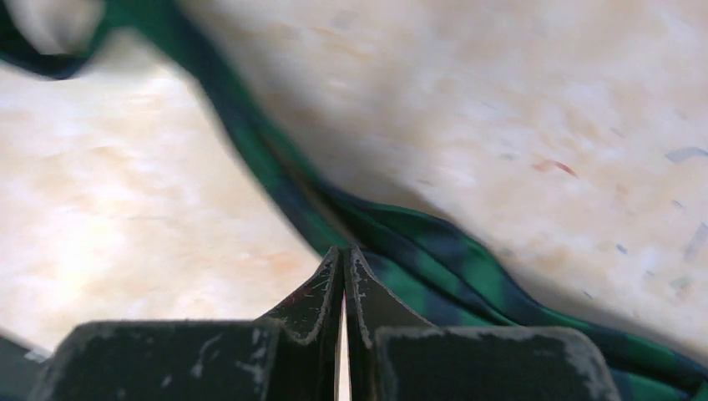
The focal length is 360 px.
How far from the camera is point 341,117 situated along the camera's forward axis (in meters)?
0.187

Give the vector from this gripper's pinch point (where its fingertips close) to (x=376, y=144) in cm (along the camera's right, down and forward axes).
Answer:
(1.6, -5.1, 4.2)

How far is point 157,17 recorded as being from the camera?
17.1cm

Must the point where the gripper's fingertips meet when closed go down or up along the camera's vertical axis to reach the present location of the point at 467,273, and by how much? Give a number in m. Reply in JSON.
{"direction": "down", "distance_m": 0.021}

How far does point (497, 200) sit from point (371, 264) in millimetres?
78

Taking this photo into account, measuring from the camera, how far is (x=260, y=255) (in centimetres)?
22.1

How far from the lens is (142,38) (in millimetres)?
178

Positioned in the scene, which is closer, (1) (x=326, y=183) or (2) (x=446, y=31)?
(2) (x=446, y=31)

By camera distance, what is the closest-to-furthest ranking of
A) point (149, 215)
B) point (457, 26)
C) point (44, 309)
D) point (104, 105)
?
point (457, 26) → point (104, 105) → point (149, 215) → point (44, 309)

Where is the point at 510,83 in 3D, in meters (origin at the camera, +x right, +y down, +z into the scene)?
(0.076, -0.058, 0.175)

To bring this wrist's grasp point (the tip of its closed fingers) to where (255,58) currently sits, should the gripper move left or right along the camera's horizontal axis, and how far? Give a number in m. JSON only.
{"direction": "left", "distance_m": 0.045}

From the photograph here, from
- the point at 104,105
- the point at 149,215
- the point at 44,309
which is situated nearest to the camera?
the point at 104,105

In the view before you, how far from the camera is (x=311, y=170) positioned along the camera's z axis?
198 millimetres

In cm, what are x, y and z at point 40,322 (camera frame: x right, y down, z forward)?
(-22.4, 8.6, 25.5)

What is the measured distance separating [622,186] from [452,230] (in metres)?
0.092

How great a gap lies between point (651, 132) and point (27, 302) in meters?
0.397

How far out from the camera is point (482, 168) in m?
0.192

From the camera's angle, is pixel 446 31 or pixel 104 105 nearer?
pixel 446 31

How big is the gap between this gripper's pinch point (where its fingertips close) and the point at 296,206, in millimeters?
65

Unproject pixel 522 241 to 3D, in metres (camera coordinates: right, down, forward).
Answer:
(0.096, 0.022, 0.206)

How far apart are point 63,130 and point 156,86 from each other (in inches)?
2.50

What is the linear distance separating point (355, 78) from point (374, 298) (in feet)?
0.404

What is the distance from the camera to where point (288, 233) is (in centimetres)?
21.4

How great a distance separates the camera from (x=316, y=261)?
220mm

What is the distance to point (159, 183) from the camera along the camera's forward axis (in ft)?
0.681

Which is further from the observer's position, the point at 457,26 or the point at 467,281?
the point at 467,281

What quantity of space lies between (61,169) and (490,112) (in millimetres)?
242
